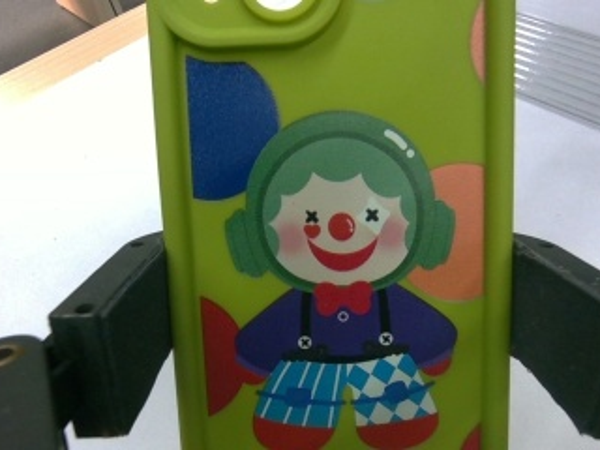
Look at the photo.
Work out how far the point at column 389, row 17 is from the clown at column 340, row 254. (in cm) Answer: 4.3
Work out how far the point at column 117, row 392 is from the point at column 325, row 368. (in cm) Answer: 3.6
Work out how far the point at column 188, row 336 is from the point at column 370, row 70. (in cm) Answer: 5.9
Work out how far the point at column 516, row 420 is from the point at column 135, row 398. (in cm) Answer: 15.4
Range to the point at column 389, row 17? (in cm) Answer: 7.1
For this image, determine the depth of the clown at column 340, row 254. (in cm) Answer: 7.5
